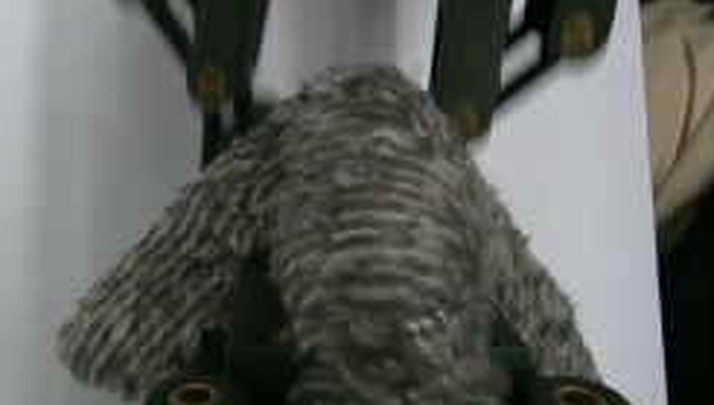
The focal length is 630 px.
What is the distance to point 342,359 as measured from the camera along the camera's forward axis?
0.066m

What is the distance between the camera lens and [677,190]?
1.028ft

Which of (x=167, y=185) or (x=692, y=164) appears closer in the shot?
(x=167, y=185)

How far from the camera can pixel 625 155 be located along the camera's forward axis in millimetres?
201

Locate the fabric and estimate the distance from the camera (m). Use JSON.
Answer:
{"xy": [374, 240], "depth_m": 0.073}

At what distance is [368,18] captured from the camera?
0.195 metres

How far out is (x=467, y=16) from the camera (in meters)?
0.111

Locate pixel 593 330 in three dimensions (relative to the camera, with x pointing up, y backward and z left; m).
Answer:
(-0.038, -0.192, -0.069)

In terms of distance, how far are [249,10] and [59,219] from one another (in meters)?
0.098

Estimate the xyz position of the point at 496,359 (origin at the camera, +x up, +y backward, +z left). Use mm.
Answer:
(-19, -75, -16)

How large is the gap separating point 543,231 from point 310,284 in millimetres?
135

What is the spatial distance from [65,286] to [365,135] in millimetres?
126

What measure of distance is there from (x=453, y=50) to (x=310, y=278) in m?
0.058

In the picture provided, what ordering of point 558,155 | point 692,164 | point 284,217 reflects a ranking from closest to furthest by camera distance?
1. point 284,217
2. point 558,155
3. point 692,164

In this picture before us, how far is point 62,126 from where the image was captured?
0.582 ft

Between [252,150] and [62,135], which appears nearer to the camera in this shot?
[252,150]

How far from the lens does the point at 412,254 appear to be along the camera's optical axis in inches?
2.82

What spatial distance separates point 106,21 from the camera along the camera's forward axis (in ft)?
0.602
